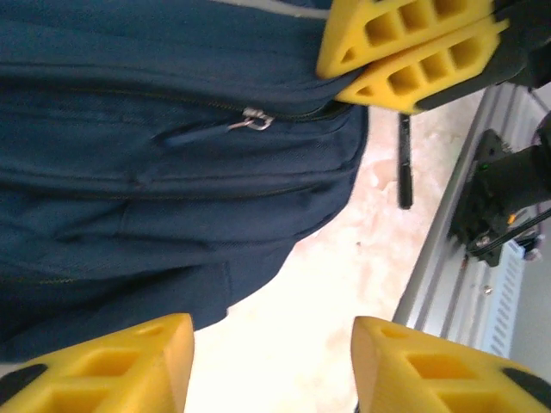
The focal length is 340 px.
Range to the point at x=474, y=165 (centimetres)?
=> approximately 41.0 centimetres
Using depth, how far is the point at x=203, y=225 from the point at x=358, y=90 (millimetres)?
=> approximately 89 millimetres
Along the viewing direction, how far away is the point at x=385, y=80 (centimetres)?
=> approximately 13.9 centimetres
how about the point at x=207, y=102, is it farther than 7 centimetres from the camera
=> yes
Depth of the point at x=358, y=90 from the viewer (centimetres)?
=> approximately 14.6 centimetres
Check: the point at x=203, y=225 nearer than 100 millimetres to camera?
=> no
